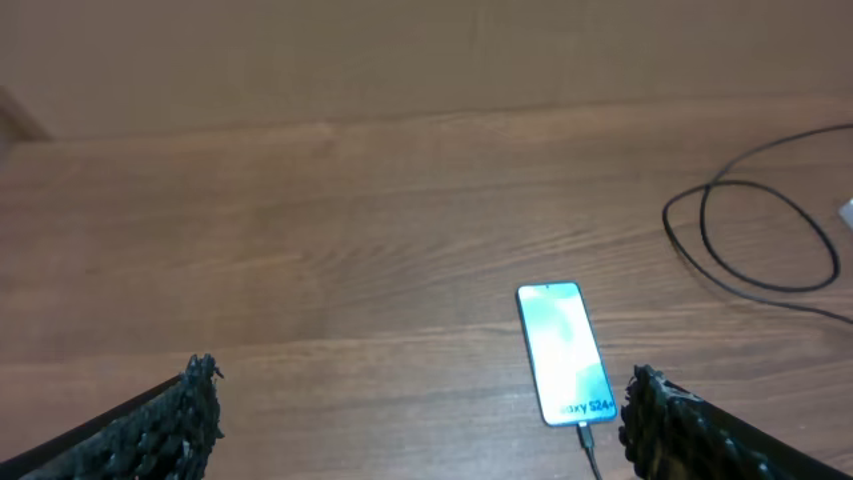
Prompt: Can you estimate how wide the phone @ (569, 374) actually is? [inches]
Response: 3.0 inches

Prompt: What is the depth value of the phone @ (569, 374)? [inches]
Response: 18.1 inches

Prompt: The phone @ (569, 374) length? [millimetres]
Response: 155 millimetres

